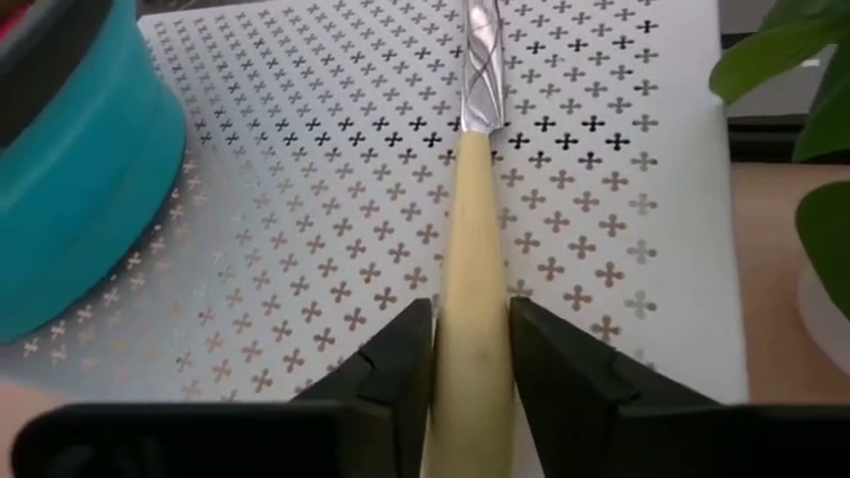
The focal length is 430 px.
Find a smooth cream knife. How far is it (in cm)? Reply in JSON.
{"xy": [470, 438], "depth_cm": 9.5}
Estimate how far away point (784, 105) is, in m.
0.27
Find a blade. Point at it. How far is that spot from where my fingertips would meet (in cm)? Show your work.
Where the fingertips would meet: at (468, 313), depth ≈ 10.9 cm
Blade: at (482, 93), depth ≈ 15.9 cm
Forward = object depth - fingertip depth = 15.9 - 10.9 = 5.0 cm
Right of the fingertips ≈ 1.0 cm
Down from the fingertips ≈ -7.3 cm
Distance = sqrt(forward^2 + right^2 + down^2) = sqrt(5.0^2 + 1.0^2 + (-7.3)^2) = 8.9 cm
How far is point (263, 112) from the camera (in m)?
0.19
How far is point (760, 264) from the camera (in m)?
0.23
